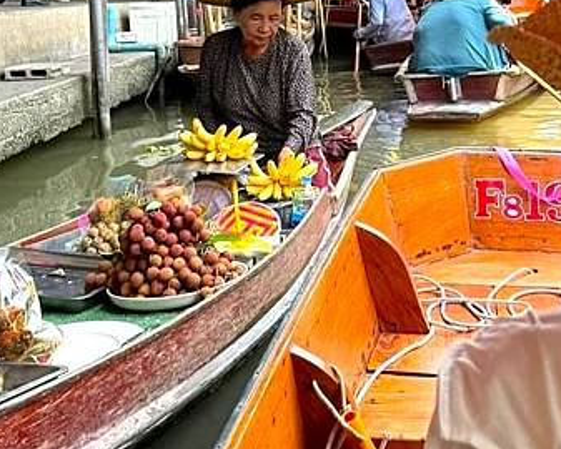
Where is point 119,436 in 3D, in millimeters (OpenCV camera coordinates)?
(-441, 578, 2748)

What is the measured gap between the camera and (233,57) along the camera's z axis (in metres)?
4.19

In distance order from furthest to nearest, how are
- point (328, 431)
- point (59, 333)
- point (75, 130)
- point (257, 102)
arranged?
point (75, 130) > point (257, 102) > point (59, 333) > point (328, 431)

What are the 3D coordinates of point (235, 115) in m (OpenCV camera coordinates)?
(-0.20, -0.48, 4.28)

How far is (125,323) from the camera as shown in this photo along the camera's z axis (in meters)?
3.03

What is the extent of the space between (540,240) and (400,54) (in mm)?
8874

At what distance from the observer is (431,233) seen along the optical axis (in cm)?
352

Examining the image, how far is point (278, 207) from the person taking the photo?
12.7 feet

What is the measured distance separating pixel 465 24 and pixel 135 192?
5128 mm

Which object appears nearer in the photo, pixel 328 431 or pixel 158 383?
pixel 328 431

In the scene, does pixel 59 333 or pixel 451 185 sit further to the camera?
pixel 451 185

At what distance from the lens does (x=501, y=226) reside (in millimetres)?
3624

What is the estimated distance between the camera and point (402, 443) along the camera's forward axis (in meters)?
2.23

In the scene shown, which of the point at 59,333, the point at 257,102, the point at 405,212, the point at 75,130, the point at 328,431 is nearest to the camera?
the point at 328,431

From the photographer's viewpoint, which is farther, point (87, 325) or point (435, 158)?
point (435, 158)

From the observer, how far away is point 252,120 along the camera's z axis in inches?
168

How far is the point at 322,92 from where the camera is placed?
37.6 ft

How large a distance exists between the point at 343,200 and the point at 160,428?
79.7 inches

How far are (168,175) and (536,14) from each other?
2.97m

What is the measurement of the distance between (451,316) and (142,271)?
0.97 metres

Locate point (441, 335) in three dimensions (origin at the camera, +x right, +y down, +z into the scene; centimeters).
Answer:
(47, 32, 288)

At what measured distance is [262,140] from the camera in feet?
14.2

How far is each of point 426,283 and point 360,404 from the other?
0.84 m
